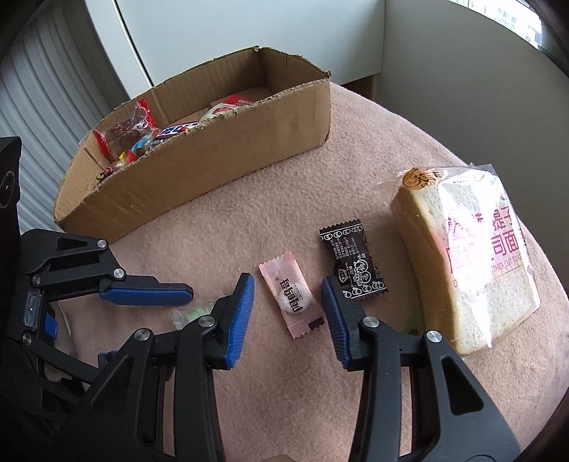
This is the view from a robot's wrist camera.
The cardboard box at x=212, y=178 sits 15.6 centimetres from the camera.
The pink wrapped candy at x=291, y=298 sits 12.0 centimetres from the camera.
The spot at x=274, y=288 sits 12.4 centimetres from the camera.
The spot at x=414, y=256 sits 11.0 centimetres from the camera.
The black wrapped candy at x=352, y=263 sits 11.8 centimetres from the camera.
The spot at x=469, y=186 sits 9.5 centimetres from the camera.
